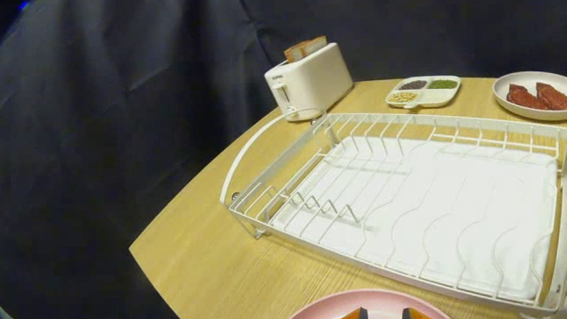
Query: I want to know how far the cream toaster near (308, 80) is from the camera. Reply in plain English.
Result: Its depth is about 24.4 inches.
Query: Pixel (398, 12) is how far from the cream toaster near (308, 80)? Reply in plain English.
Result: Around 13.7 inches, point to point.
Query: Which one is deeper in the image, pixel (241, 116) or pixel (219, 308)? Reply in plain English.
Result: I'd go with pixel (241, 116).
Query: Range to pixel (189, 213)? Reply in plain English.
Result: Around 23.1 inches.
